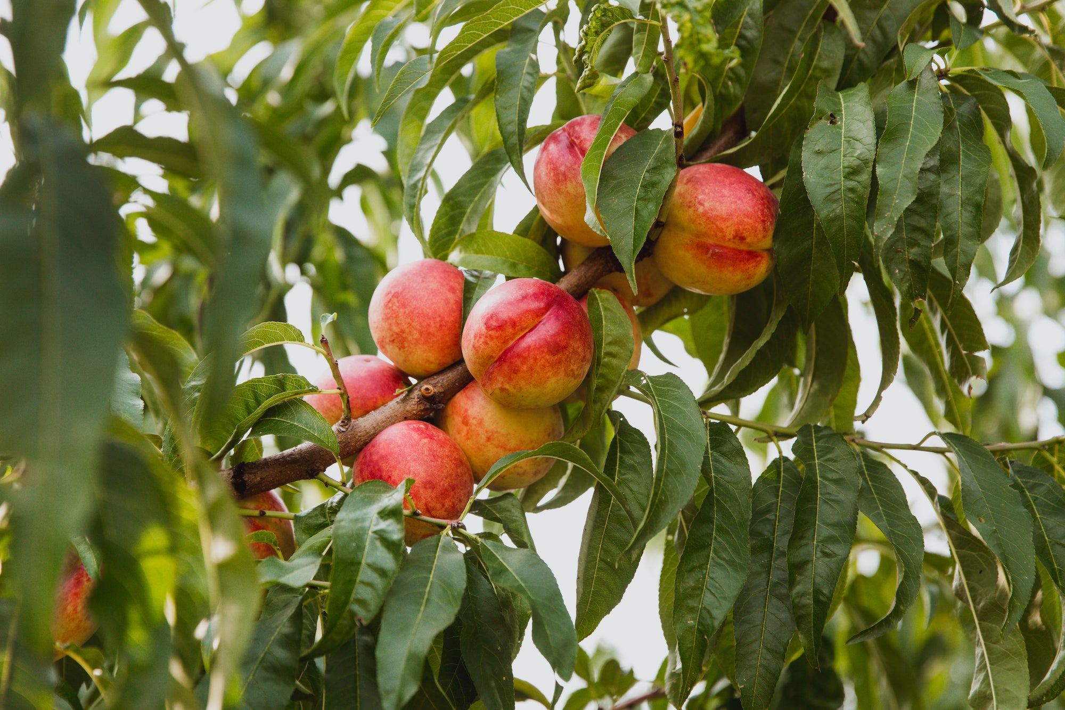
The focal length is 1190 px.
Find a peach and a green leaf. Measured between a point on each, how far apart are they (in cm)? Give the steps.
Peach: pixel (527, 343), depth ≈ 60.2 cm
Green leaf: pixel (713, 552), depth ≈ 57.5 cm
Difference across the image ≈ 13.5 cm
Depth difference = 60.2 − 57.5 = 2.7 cm
Total distance = √(difference across the image² + depth difference²) = √(13.5² + 2.7²) = 13.8 cm
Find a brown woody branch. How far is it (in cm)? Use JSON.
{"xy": [413, 399], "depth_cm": 64.7}
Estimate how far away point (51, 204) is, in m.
0.373
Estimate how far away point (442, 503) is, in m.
0.610
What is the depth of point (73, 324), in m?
0.362
